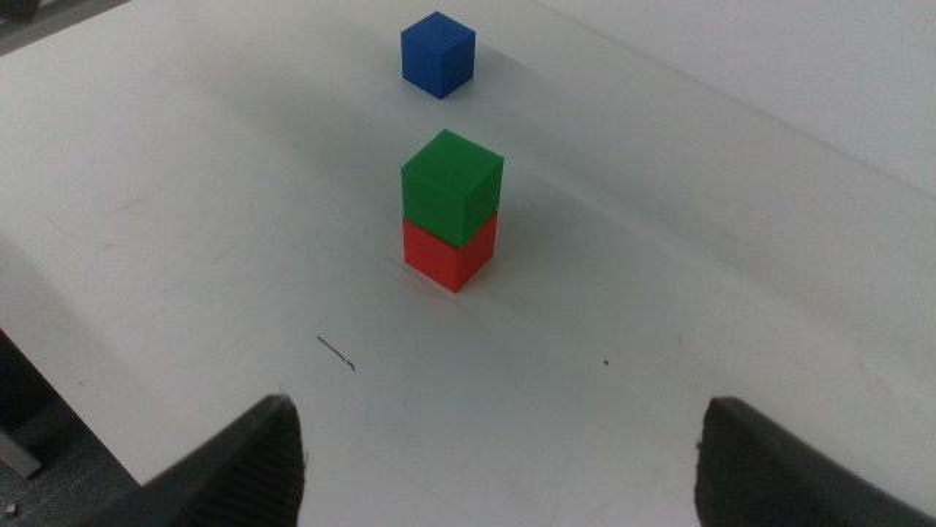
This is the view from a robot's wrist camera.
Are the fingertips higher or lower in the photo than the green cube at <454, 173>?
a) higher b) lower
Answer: b
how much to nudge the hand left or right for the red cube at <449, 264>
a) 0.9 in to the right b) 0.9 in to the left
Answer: b
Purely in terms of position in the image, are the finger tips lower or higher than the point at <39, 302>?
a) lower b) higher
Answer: a
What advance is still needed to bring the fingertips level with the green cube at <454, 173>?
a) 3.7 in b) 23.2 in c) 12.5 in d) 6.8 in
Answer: c
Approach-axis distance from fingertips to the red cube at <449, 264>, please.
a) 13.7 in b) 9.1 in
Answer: a
